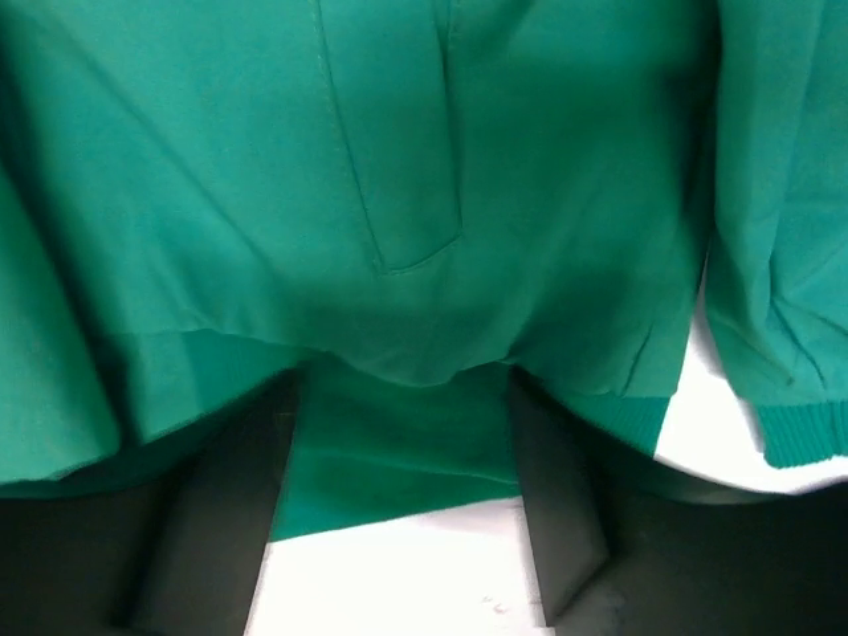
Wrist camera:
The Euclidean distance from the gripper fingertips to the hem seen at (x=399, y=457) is 29 mm.
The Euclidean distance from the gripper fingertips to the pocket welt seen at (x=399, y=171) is 59 mm.
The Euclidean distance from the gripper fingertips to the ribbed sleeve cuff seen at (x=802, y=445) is 121 mm.
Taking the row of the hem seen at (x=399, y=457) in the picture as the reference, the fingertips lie above it.
